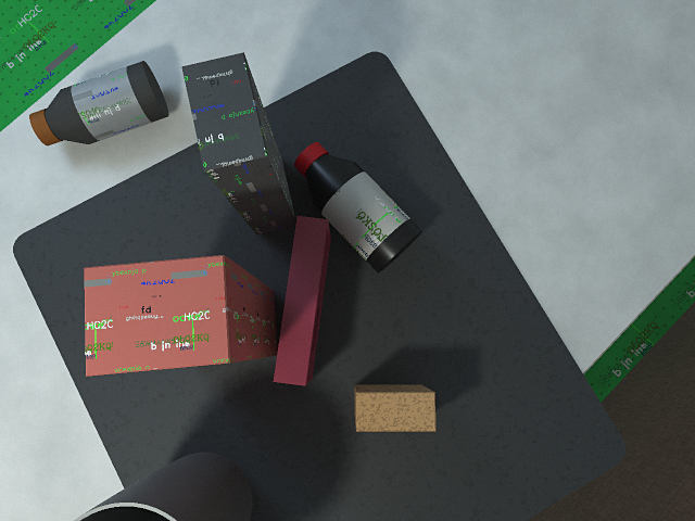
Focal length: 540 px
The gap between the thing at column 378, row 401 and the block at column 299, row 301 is 37 millimetres.
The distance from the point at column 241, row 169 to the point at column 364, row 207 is 142 millimetres.
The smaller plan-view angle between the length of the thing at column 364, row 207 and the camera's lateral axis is 47 degrees.
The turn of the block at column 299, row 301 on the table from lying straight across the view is 83 degrees.
